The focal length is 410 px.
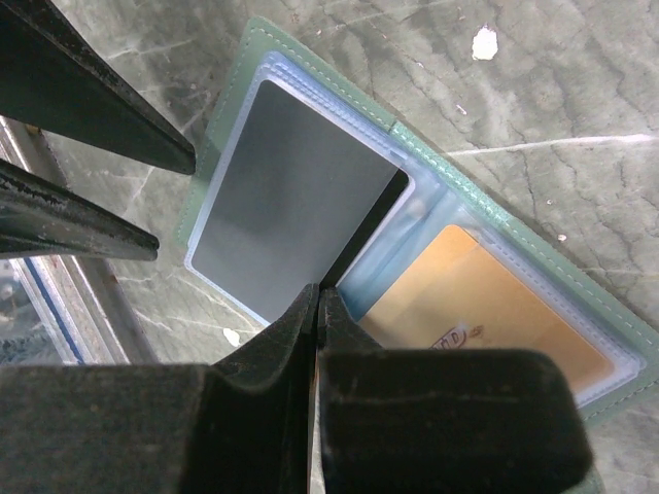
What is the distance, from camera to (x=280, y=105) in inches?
5.34

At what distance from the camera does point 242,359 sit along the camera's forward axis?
0.267 ft

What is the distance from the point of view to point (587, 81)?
0.096 metres

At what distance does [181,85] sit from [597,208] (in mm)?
153

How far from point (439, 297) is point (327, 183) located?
2.01 inches

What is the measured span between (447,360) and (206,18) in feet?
0.515

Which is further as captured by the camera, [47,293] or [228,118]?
[47,293]

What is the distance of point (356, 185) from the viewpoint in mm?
130

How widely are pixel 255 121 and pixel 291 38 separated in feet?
0.098

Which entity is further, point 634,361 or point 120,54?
point 120,54

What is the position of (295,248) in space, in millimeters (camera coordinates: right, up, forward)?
(-15, -2, 148)

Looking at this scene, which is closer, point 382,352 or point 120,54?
point 382,352

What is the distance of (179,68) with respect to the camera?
161 millimetres

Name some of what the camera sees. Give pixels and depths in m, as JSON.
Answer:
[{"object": "tan card", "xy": [484, 319], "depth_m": 0.116}]

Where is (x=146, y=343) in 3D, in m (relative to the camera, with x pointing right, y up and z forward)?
(-0.125, -0.065, 0.265)

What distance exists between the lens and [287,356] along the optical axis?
3.23 inches

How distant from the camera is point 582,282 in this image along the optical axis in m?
0.108

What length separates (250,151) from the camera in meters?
0.146
